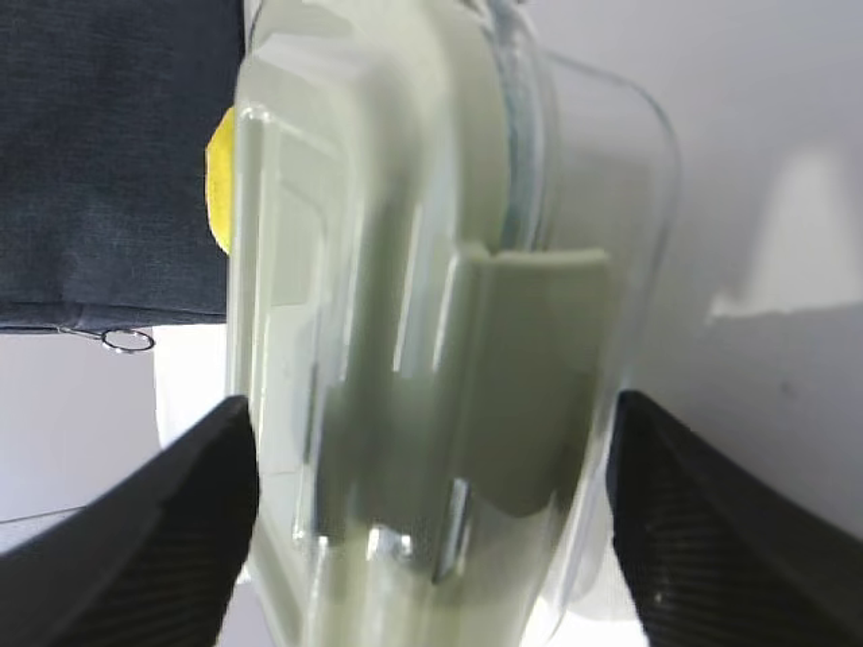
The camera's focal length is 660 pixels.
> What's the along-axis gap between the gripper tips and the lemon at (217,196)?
The lemon at (217,196) is 154 mm ahead.
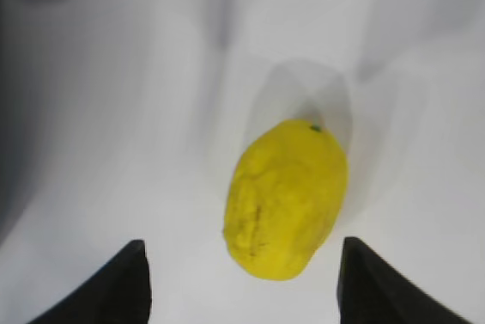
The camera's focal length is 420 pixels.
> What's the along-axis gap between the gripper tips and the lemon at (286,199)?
The lemon at (286,199) is 45 mm ahead.
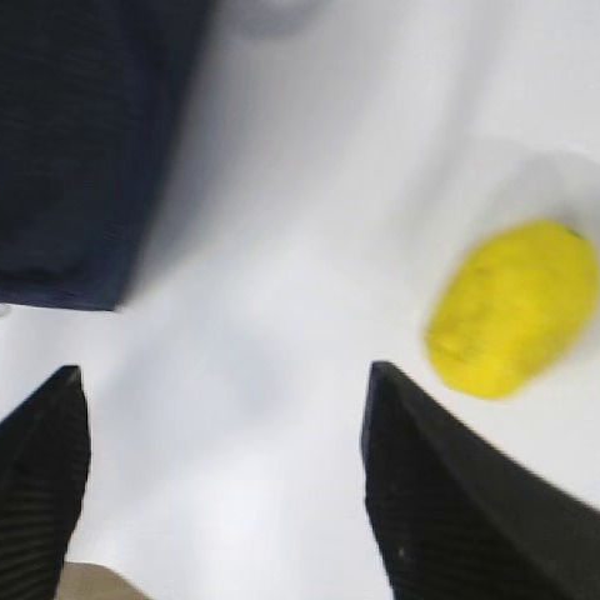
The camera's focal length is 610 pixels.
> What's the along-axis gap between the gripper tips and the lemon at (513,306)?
The lemon at (513,306) is 86 mm ahead.
